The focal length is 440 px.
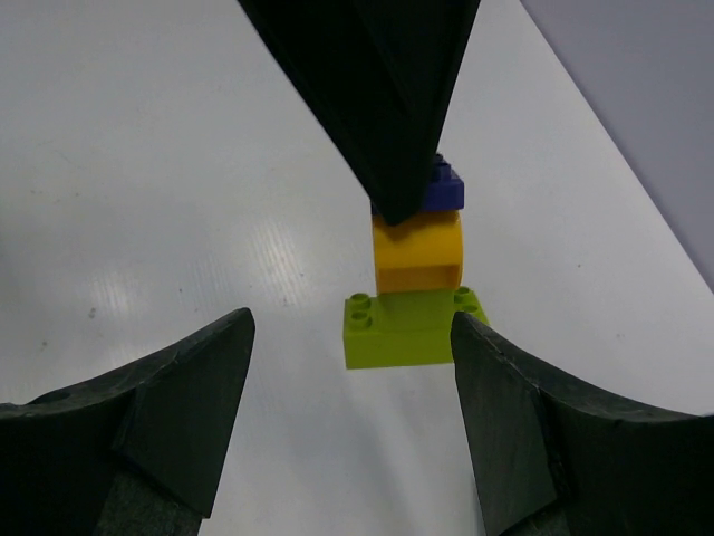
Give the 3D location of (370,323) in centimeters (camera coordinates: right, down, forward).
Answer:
(0.2, 2.3, 17.7)

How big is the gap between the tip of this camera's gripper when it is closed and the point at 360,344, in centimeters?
2.7

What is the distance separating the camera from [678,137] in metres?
0.49

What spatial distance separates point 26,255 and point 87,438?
0.40 metres

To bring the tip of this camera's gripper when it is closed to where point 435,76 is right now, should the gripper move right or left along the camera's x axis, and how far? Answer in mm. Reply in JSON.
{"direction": "right", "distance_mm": 24}

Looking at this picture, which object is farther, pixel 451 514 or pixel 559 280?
pixel 559 280

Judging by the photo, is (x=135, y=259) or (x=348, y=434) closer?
(x=348, y=434)

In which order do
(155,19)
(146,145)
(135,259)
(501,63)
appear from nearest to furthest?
1. (135,259)
2. (146,145)
3. (155,19)
4. (501,63)

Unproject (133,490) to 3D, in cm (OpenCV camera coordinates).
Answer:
(-4.0, 3.9, 7.5)

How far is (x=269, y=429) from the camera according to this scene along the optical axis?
1.166 feet

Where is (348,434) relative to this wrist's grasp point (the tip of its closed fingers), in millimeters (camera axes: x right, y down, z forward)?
(-9, 122, 215)

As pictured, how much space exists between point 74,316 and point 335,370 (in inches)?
8.77

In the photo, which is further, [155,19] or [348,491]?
[155,19]

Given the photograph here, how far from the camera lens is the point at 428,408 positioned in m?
0.38

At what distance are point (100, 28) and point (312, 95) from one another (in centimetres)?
50.2

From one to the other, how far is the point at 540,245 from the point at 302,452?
317mm

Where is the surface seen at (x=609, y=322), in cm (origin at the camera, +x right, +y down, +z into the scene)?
(25.1, 5.8, 44.9)

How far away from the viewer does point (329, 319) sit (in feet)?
1.31

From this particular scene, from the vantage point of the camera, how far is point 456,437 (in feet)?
1.24

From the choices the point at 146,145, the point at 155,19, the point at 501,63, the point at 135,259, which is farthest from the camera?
the point at 501,63

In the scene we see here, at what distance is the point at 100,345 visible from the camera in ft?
1.17

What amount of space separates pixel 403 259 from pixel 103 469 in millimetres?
102

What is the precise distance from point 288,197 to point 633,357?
15.06 inches

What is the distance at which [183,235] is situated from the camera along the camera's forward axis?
0.41 m

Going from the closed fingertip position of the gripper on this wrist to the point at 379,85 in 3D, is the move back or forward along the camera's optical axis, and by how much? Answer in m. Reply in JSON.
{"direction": "back", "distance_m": 0.031}

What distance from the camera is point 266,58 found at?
0.50 metres

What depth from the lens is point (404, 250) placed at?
0.15 meters
